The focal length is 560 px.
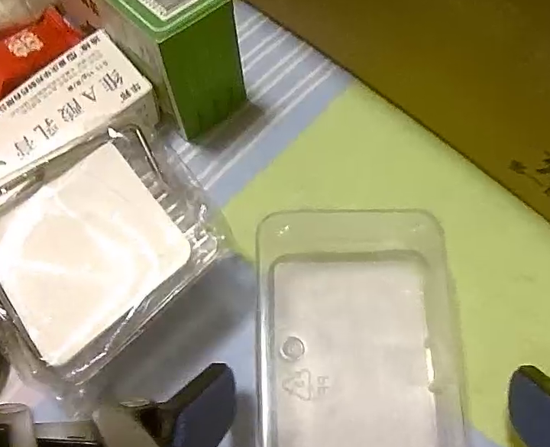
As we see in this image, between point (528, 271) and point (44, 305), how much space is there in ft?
0.52

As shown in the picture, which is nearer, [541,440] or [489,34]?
[541,440]

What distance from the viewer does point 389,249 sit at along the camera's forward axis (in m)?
0.19

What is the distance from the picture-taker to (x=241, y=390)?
0.17 meters

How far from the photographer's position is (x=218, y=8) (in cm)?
17.9

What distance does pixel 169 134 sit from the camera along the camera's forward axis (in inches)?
8.70

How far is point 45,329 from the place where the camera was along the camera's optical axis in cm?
15.3

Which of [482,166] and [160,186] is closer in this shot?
[160,186]

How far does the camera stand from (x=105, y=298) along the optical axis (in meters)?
0.16

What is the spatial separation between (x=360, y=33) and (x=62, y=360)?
147 millimetres

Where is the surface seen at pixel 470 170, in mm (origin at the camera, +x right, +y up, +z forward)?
(72, 20, 203)

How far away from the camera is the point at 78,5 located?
8.71 inches

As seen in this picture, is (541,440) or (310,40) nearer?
(541,440)

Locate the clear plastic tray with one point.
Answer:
(358, 360)

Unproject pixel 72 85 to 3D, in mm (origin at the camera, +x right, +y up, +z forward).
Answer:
(-77, 51, 201)

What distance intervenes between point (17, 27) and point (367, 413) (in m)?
0.22

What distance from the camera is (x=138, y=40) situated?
186 mm

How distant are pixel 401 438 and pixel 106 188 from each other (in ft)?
0.39
